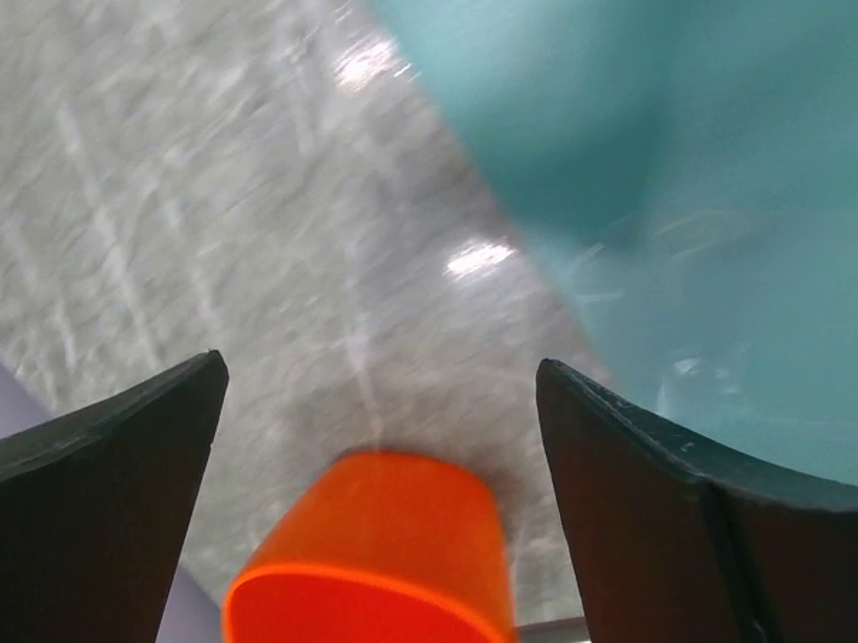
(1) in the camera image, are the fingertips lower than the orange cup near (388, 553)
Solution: no
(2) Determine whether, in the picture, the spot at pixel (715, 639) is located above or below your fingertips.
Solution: below
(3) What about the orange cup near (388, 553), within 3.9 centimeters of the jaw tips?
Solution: no
